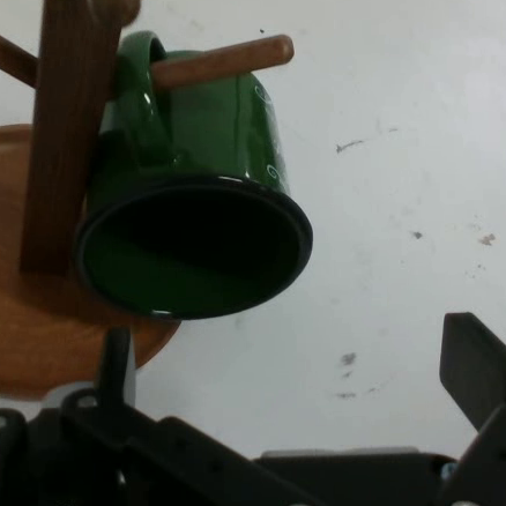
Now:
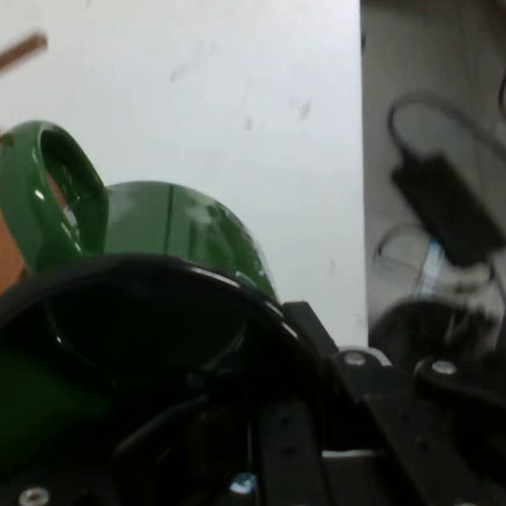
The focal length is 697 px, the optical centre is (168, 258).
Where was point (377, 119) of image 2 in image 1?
hidden
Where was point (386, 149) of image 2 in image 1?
hidden
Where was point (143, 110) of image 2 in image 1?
[294, 182]
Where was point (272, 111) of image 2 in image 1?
[445, 231]
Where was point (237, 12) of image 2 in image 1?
[424, 103]
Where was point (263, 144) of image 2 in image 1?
[429, 269]
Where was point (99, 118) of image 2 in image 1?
hidden
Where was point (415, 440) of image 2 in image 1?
on the gripper
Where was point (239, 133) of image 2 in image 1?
[402, 246]
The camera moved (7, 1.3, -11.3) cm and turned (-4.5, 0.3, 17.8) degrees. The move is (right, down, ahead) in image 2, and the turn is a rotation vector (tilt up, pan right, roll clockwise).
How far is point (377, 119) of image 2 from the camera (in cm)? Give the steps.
Same point in image 1: hidden, so can't triangulate
Depth ≈ 137.9 cm
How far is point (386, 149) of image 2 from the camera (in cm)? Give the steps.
Same point in image 1: hidden, so can't triangulate
Depth ≈ 134.7 cm
